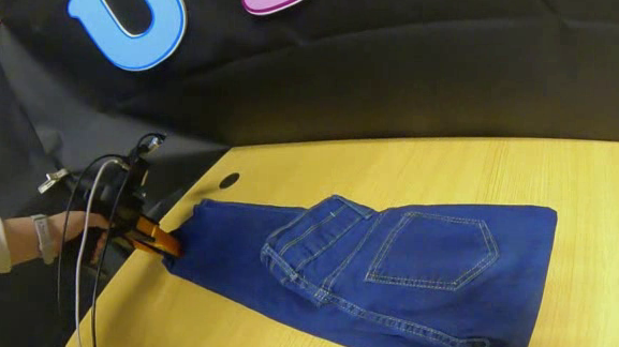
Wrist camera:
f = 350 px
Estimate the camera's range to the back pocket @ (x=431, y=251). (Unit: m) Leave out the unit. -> 0.337
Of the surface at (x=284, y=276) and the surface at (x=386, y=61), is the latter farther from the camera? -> yes
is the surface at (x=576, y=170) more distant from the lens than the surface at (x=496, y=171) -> no
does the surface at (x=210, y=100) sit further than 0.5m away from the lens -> yes
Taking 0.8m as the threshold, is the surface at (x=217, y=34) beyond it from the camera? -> no
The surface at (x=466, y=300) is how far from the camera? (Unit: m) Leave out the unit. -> 0.268
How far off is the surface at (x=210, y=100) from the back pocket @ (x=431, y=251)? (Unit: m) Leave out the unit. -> 0.609
